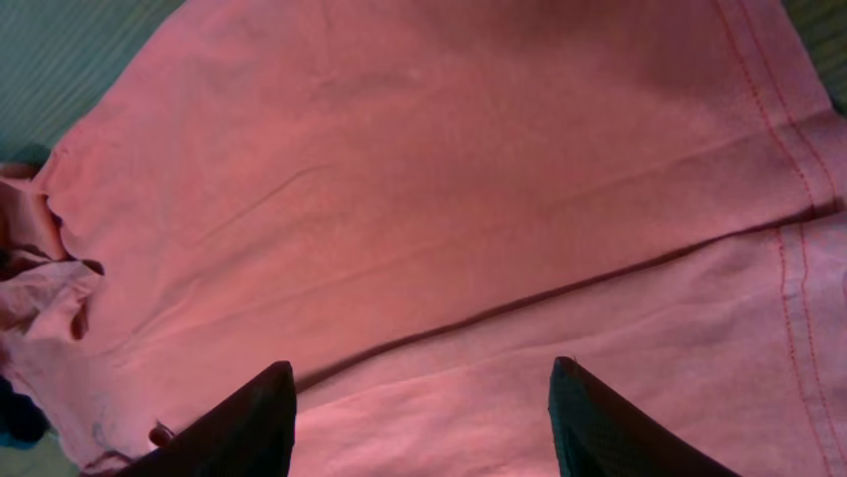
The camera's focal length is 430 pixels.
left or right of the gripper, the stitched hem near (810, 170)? right
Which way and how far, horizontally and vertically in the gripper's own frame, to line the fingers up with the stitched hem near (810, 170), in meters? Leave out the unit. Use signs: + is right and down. (0.142, -0.029)
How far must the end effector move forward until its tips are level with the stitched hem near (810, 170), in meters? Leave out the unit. 0.080
